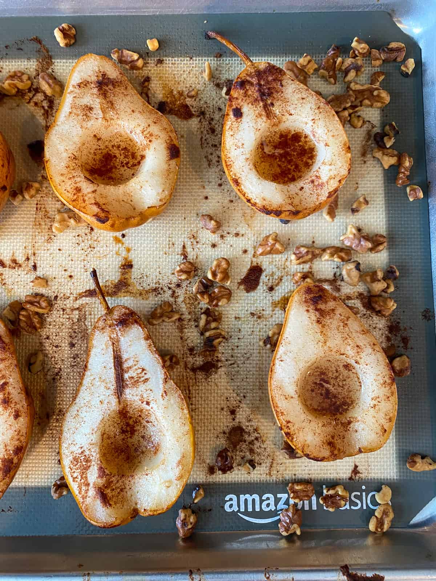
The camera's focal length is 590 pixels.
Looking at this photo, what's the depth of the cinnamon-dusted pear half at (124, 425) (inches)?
It's roughly 13.0in from the lens.
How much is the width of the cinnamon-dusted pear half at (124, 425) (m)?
About 0.071m across.
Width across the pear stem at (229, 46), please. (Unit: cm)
Roughly 0.4cm.
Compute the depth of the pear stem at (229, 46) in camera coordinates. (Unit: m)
About 0.344m from the camera.
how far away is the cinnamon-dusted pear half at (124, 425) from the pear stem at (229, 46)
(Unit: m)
Just about 0.227m.
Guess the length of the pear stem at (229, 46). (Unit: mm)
About 32mm, I think.
